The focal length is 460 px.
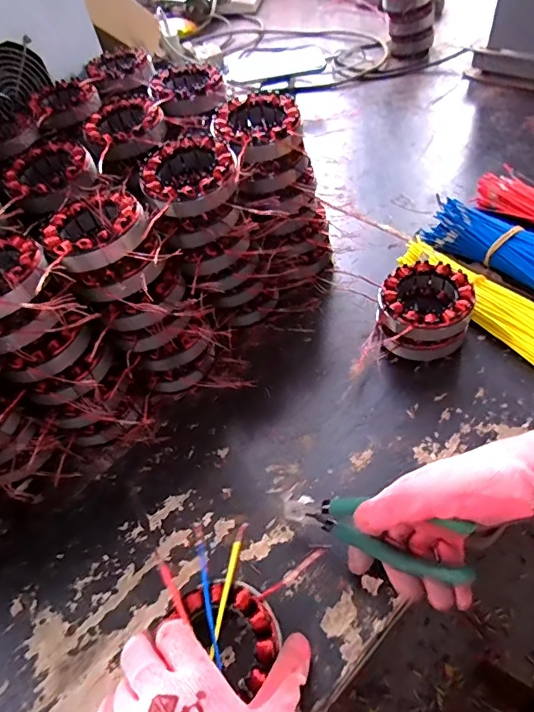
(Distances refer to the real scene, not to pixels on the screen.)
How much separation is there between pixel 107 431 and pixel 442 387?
32.6 cm

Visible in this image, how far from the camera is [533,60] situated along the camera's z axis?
2.463 feet

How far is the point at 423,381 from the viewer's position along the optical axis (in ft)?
1.483

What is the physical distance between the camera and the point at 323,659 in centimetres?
31.9

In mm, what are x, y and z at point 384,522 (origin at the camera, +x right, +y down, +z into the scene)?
(73, 104, 287)

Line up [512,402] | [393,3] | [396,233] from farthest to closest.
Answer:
[393,3]
[396,233]
[512,402]

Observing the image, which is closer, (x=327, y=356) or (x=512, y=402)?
(x=512, y=402)

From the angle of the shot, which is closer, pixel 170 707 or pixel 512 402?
pixel 170 707

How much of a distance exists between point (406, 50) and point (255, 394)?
31.75 inches

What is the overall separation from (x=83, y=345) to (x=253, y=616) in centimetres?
26.4

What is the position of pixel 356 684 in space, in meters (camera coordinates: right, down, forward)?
(0.149, 0.548, 0.766)

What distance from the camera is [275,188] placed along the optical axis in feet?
1.501

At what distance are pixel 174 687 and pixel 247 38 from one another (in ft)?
4.198

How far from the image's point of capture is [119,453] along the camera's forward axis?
459mm

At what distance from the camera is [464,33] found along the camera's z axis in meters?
0.902

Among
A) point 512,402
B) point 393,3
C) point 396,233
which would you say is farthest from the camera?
point 393,3

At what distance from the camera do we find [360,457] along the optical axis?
412mm

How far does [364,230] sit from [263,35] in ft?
2.553

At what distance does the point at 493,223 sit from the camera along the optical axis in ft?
1.703

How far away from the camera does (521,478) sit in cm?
27.6

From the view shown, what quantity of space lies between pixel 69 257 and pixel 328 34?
989 mm

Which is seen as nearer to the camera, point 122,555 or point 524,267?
point 122,555

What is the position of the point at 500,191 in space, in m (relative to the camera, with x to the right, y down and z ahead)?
(0.297, -0.209, 0.583)
